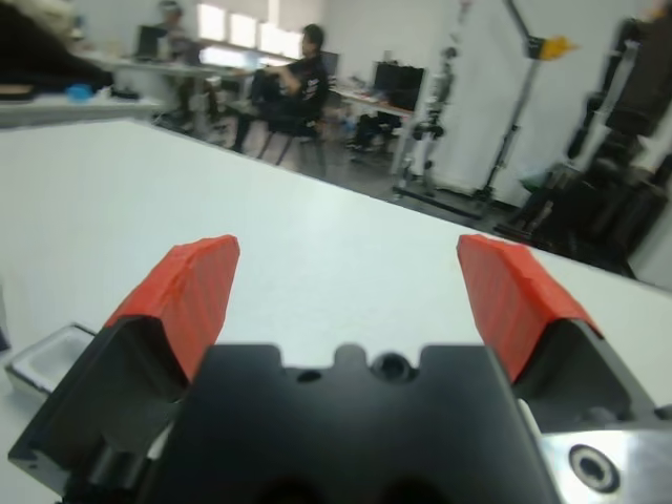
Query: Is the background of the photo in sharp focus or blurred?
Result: Somewhat blurred
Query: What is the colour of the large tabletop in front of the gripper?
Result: The tabletop is white.
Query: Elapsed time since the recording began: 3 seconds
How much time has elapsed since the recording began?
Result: A total of 3 seconds has elapsed since the recording began.
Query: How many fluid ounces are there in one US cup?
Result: 8 fluid ounces
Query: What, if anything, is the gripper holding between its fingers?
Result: The gripper is not holding anything between its fingers.
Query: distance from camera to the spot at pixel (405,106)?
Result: Roughly 2.69 m
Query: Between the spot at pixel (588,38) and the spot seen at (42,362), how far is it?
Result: Roughly 2.92 m
